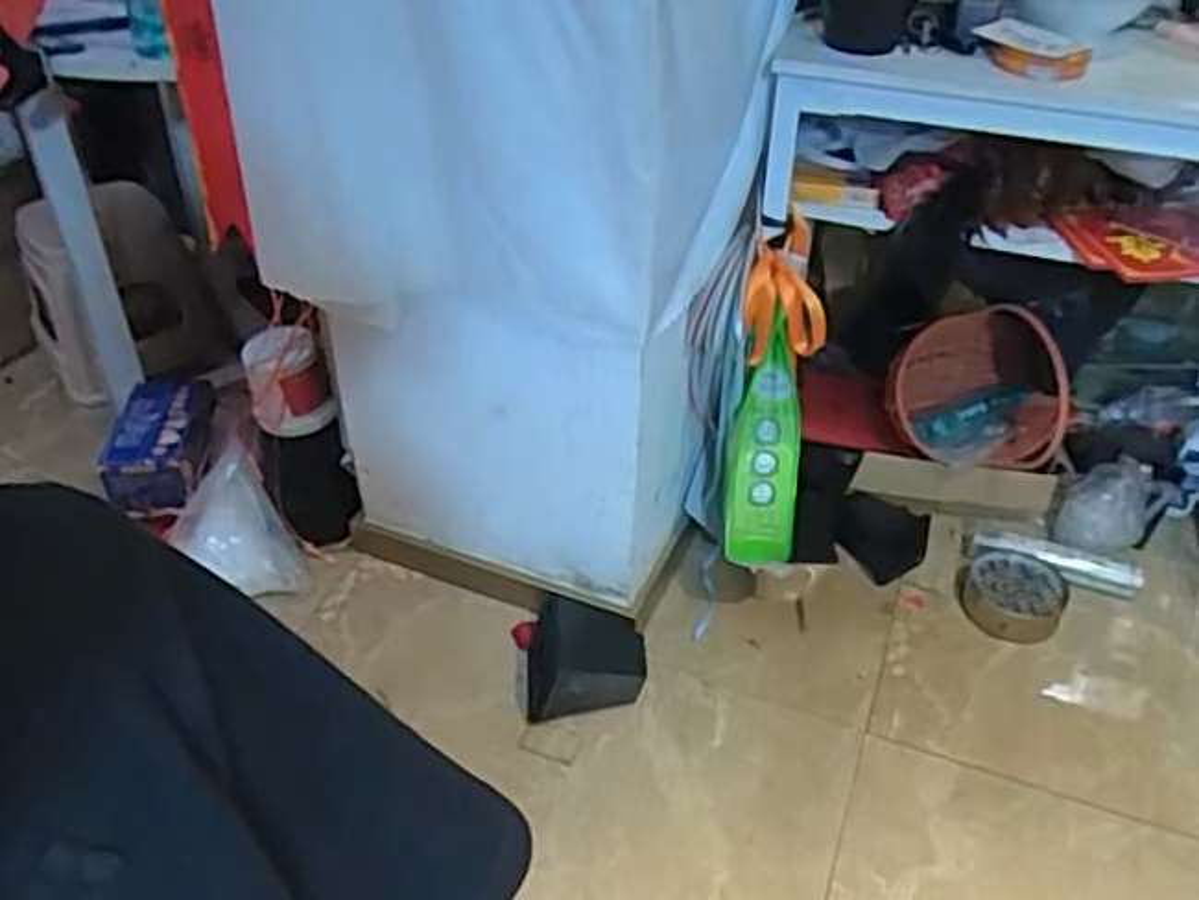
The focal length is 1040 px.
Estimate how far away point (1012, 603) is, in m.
1.473
